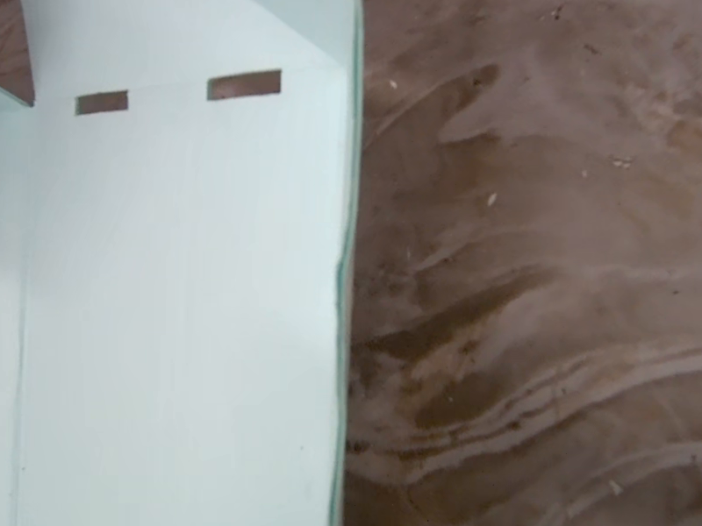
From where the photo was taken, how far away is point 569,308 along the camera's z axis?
128mm

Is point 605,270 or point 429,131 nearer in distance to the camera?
point 605,270

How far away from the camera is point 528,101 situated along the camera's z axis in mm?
141

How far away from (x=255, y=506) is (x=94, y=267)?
63 mm

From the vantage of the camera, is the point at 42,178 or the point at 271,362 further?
the point at 42,178

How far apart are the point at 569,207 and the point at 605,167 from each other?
0.036 feet

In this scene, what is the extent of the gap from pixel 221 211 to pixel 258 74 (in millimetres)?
28

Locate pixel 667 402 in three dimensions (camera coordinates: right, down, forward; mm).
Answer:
(61, 26, 118)

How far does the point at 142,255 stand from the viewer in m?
0.132

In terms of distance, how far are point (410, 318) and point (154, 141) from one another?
7.0cm

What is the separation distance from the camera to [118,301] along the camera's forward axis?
13.4 cm

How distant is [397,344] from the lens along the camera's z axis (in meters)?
0.139

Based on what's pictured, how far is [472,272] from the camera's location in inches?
5.38

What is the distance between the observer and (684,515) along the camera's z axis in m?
0.113

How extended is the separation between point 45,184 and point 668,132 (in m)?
0.144

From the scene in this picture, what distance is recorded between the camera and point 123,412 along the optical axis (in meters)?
0.133

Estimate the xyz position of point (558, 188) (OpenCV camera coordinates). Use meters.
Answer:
(0.046, -0.016, 0.134)

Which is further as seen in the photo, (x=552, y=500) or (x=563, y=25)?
(x=563, y=25)

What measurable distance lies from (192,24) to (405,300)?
2.98 inches

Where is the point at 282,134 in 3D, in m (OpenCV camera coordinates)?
(-0.015, -0.025, 0.123)

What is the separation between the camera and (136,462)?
0.428ft
